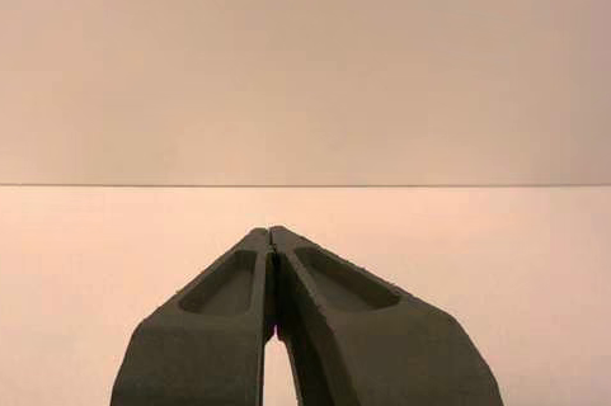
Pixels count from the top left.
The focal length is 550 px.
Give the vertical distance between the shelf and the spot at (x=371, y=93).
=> It's 0.141 m up.
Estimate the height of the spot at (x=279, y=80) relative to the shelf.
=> It's 0.155 m up.
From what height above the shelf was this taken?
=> The camera is at 0.486 m.
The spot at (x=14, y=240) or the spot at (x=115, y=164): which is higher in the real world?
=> The spot at (x=115, y=164) is higher.
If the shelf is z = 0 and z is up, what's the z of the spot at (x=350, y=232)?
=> It's 0.000 m up.
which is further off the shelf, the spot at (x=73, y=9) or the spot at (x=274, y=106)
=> The spot at (x=73, y=9) is higher.
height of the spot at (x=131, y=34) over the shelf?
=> Its height is 0.205 m.
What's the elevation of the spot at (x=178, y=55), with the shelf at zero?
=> It's 0.183 m up.
